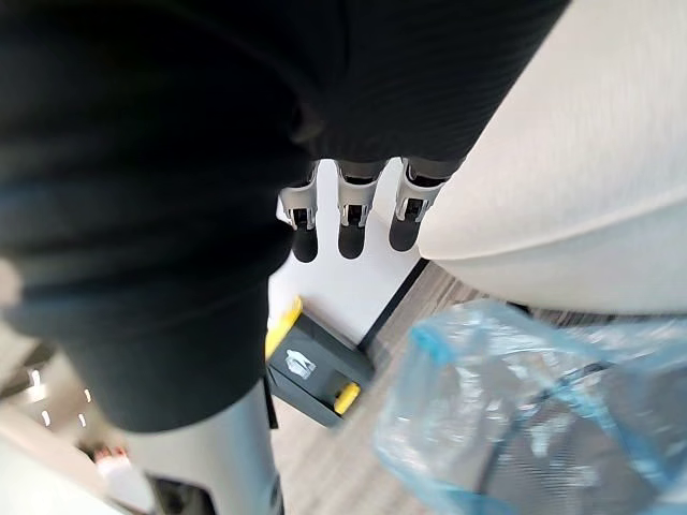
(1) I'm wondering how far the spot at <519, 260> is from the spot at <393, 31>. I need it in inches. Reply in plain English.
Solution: 11.9 in
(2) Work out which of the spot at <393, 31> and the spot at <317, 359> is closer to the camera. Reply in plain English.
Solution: The spot at <393, 31>.
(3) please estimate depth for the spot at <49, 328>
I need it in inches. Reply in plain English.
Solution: Looks like 2.1 in.
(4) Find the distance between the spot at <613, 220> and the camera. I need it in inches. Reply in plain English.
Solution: I'd estimate 8.0 in.
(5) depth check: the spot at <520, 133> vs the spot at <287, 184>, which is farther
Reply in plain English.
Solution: Farther: the spot at <520, 133>
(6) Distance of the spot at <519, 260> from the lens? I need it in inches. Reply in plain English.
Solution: Roughly 11.9 in.
